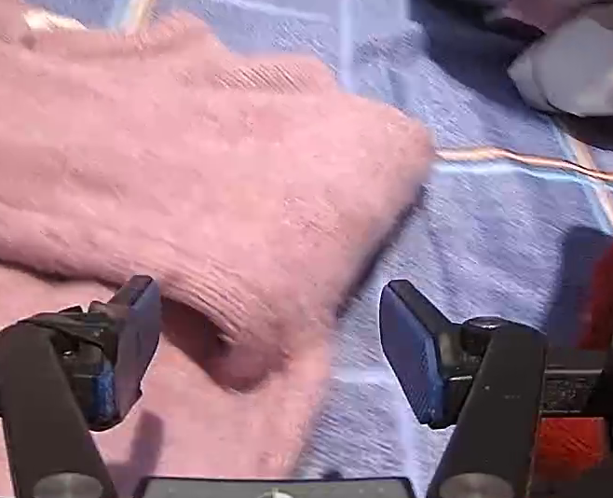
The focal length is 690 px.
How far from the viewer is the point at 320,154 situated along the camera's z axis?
11.77 inches

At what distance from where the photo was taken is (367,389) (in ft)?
0.856

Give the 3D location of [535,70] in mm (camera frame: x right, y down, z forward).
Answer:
(170, -127, 481)

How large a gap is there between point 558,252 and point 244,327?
7.82 inches

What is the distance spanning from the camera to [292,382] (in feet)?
0.780

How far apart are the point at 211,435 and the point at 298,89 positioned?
199 mm

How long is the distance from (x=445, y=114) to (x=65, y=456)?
1.328 feet

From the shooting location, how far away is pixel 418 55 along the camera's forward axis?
1.622ft

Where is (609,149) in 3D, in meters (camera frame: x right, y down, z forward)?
(0.215, -0.064, 0.457)

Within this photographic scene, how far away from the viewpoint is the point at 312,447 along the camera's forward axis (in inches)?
9.32

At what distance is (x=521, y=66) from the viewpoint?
1.620 feet

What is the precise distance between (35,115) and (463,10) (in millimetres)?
416

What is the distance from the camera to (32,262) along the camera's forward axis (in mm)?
243

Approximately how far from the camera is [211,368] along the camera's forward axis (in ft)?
0.772

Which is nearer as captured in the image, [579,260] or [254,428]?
[254,428]

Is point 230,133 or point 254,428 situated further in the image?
point 230,133

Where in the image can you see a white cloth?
[576, 70]
